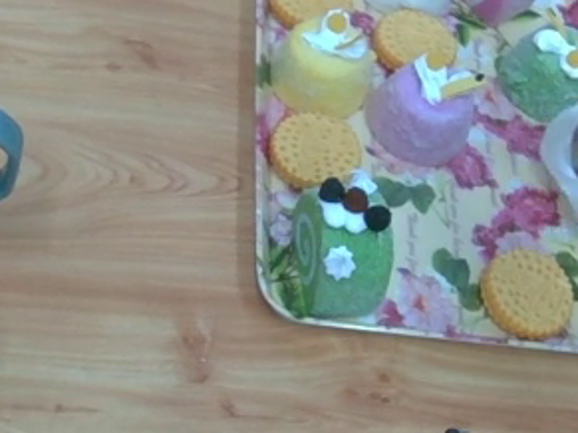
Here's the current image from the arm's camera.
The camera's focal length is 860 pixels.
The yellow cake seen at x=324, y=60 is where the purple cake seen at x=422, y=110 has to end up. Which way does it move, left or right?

left

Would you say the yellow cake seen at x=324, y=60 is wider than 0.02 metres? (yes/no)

Yes.

